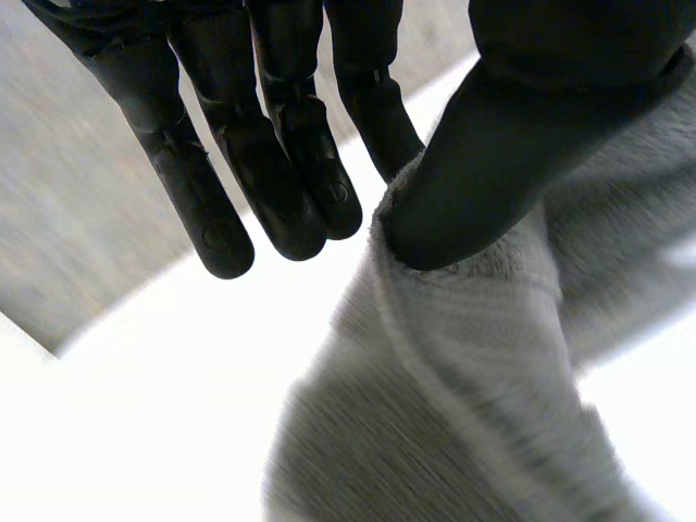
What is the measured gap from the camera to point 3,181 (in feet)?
1.831

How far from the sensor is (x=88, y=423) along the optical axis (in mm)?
401

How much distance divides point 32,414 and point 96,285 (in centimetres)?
22.4

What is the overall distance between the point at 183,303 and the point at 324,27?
468mm

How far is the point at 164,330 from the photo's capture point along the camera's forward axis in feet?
1.574

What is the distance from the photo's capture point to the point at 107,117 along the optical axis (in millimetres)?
582

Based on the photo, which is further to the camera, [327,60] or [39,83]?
[327,60]

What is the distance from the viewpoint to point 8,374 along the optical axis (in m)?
0.510

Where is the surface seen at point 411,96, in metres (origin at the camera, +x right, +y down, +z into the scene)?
(0.108, -0.292, 0.736)

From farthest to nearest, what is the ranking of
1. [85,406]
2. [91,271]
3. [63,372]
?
[91,271] → [63,372] → [85,406]

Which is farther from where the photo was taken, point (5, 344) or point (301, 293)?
point (5, 344)

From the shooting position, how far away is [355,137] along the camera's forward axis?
71.5 cm

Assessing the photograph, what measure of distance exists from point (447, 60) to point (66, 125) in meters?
0.604

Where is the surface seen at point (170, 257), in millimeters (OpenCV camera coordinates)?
(-279, -12, 664)

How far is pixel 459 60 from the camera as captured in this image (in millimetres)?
752

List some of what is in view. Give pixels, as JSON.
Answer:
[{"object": "table", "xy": [164, 436]}, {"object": "towel", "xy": [468, 371]}]

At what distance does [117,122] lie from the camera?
589 mm

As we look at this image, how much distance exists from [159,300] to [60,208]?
0.204 m
